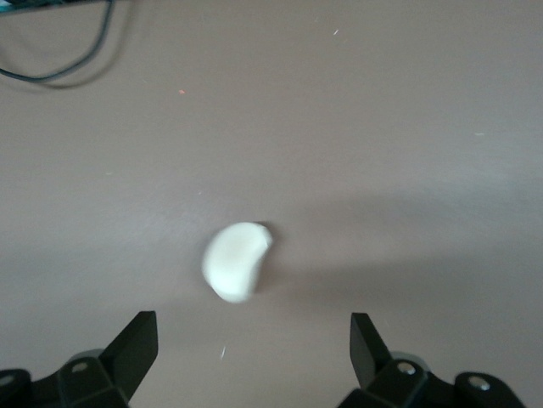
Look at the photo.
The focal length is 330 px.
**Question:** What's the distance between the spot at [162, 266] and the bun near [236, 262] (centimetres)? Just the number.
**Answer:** 7.0

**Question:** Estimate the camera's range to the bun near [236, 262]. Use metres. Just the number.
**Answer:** 0.294

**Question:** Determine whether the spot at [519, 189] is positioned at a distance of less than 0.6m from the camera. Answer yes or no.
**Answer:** Yes.

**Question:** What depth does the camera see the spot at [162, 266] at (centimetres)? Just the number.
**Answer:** 30.3

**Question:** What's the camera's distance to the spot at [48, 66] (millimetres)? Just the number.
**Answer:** 314

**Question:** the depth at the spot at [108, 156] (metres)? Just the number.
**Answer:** 0.308

